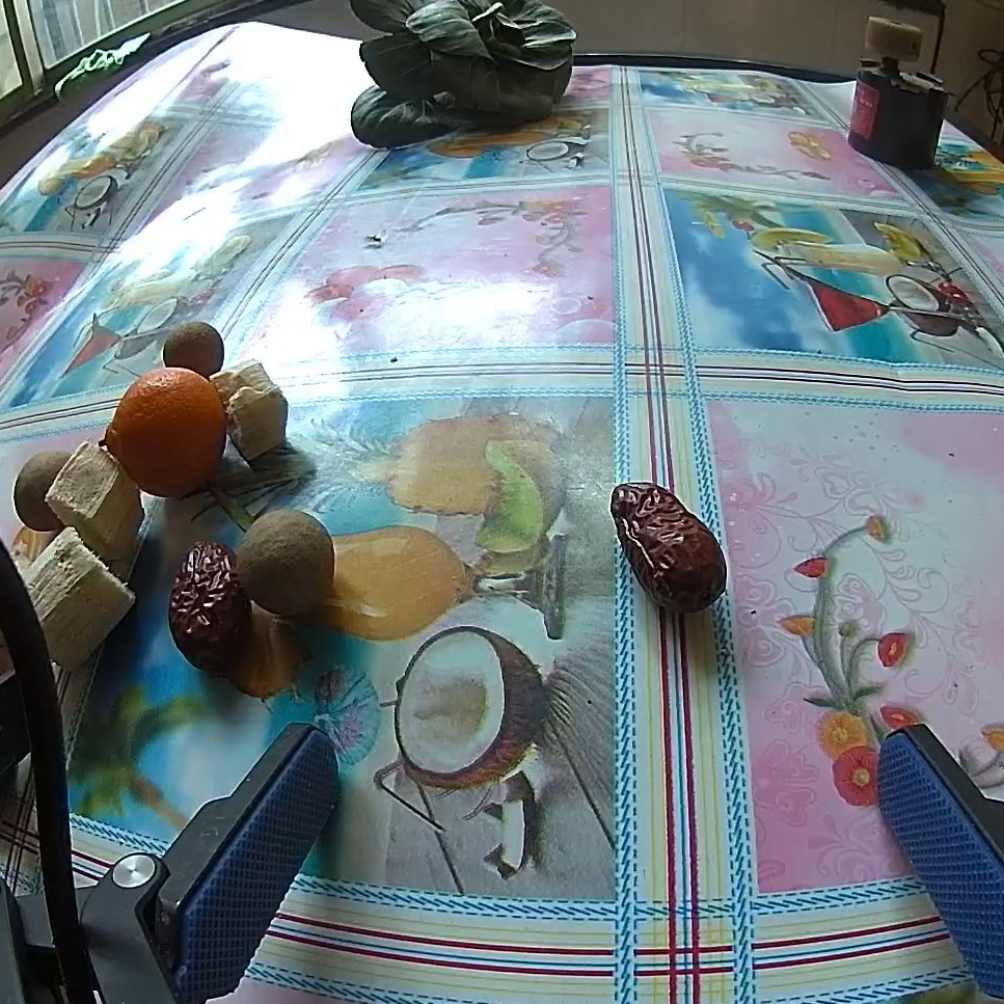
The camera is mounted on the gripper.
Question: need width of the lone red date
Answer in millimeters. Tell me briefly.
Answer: Around 17 millimeters, I'd say.

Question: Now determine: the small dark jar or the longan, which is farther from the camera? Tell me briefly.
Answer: It's the small dark jar.

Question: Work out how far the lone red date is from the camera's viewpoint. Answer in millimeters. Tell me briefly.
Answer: About 122 millimeters from the camera.

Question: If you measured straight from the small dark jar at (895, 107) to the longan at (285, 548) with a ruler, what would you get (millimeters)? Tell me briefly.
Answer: Just about 382 millimeters.

